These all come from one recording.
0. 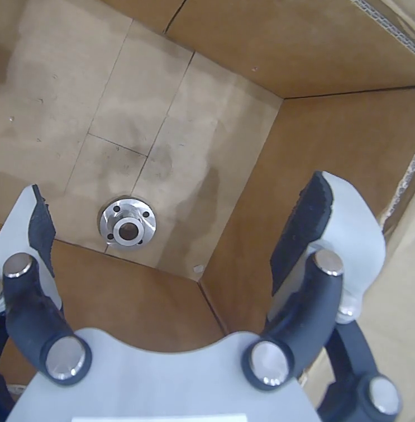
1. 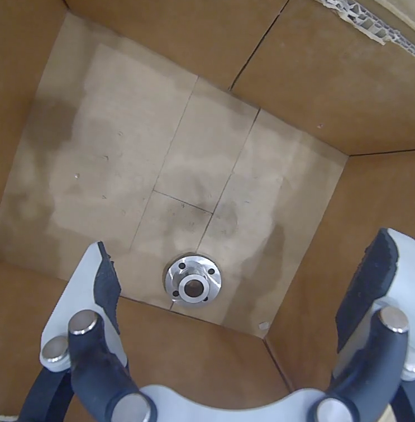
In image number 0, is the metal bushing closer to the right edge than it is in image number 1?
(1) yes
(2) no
(2)
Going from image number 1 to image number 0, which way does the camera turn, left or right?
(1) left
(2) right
(2)
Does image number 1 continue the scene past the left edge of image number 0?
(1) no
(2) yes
(2)
